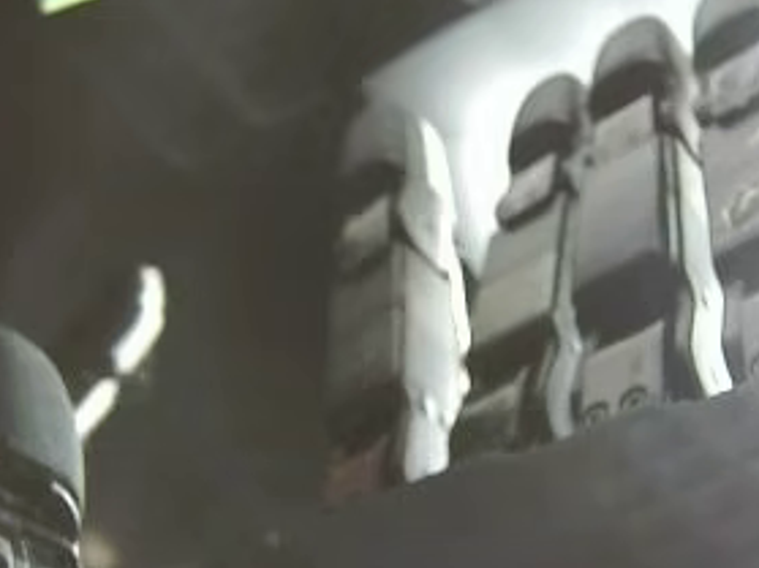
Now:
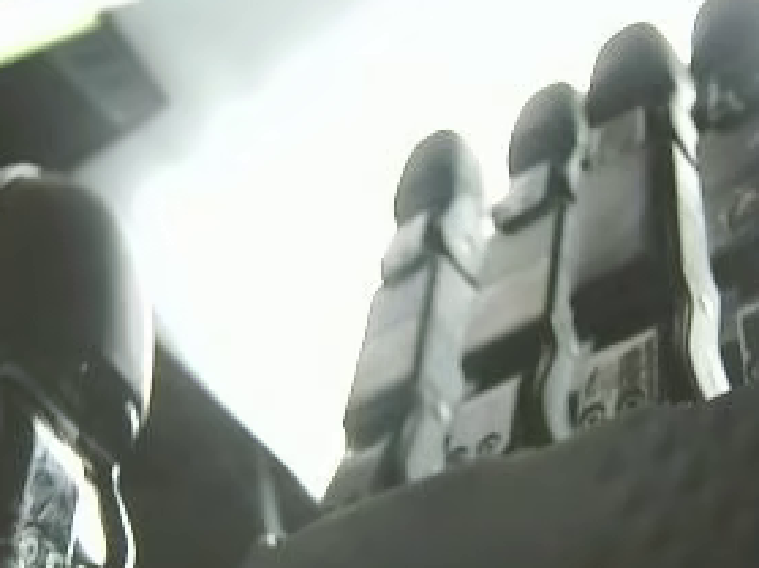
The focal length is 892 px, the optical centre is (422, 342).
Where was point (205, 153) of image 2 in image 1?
[560, 46]
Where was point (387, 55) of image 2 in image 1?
out of view
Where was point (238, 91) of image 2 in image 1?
out of view
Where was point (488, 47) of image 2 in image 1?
out of view
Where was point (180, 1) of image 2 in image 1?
out of view
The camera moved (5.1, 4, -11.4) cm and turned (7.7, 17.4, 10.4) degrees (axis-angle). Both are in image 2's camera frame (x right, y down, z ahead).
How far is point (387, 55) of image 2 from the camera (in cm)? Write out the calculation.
Same point in image 1: out of view, so can't triangulate
Estimated depth ≈ 55.1 cm
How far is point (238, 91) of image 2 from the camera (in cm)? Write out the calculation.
Same point in image 1: out of view, so can't triangulate
Estimated depth ≈ 61.9 cm
